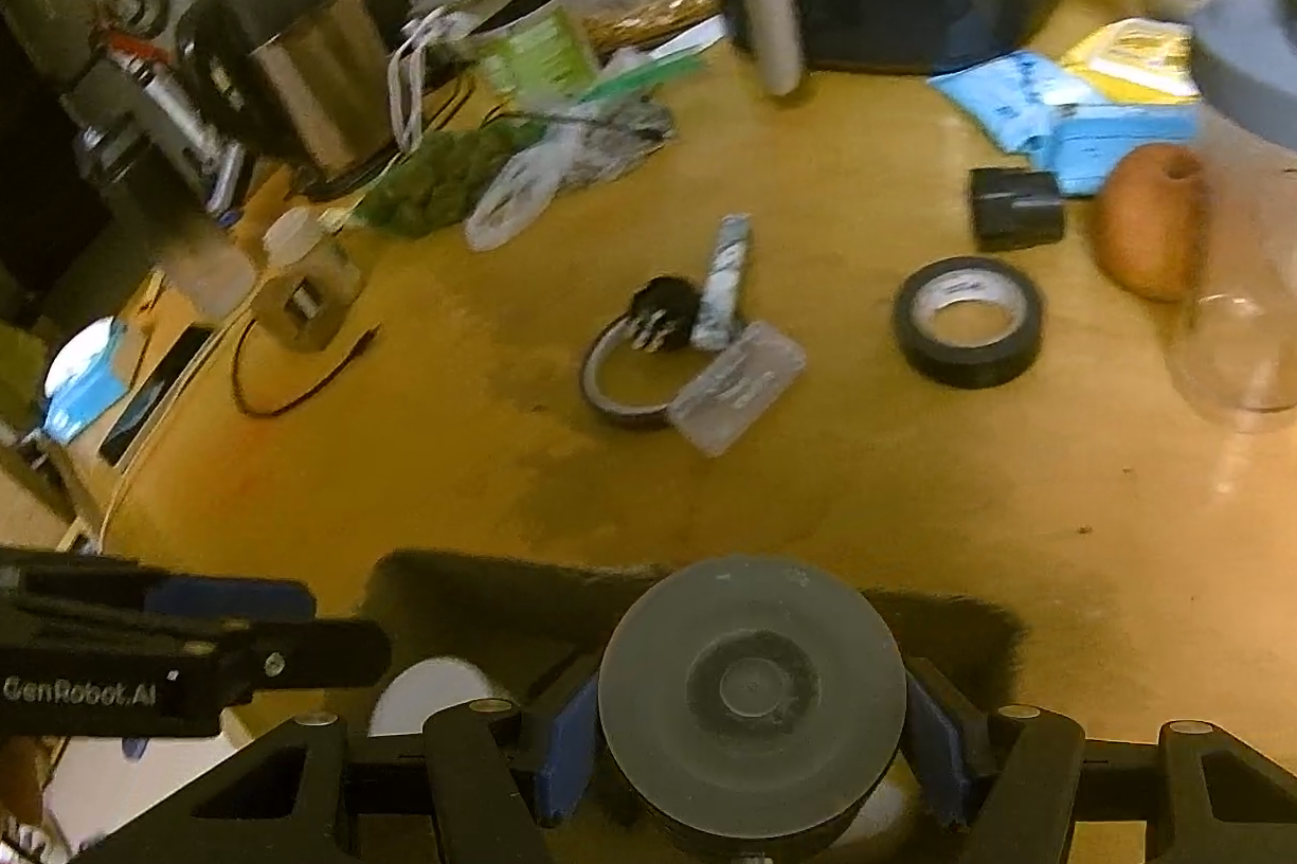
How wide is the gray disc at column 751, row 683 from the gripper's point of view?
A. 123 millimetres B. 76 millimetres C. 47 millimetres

C. 47 millimetres

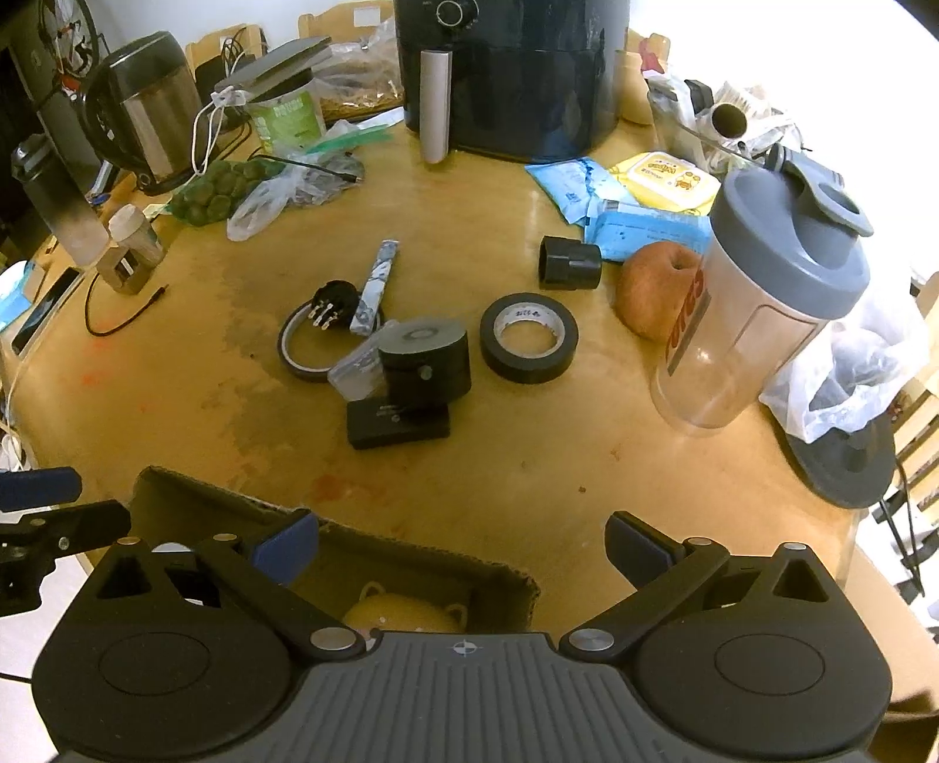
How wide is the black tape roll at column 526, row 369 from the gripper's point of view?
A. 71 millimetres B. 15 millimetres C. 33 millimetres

A. 71 millimetres

